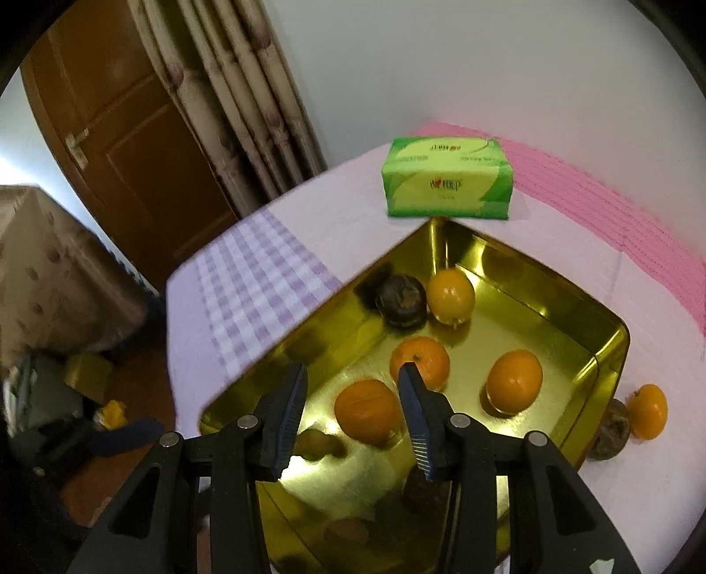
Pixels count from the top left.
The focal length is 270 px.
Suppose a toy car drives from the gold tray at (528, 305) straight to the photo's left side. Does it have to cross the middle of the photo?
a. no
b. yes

b

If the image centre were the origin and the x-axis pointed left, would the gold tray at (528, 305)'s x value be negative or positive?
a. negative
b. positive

a

